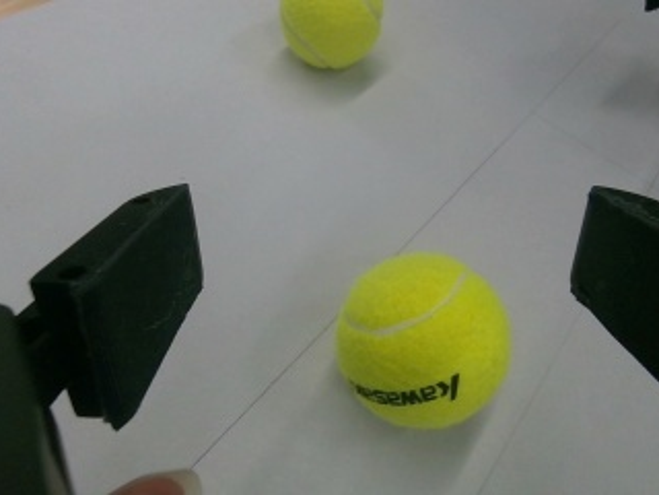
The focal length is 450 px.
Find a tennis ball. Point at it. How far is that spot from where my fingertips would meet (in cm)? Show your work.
Where the fingertips would meet: at (377, 227), depth ≈ 10.8 cm
Tennis ball: at (423, 324), depth ≈ 14.8 cm
Ahead = object depth - fingertip depth = 14.8 - 10.8 = 4.0 cm
Right of the fingertips ≈ 1.7 cm
Down from the fingertips ≈ 3.0 cm
Total distance = √(ahead² + right² + down²) = √(4.0² + 1.7² + 3.0²) = 5.3 cm
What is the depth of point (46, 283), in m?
0.063
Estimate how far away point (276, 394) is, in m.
0.185
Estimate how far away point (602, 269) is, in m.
0.089
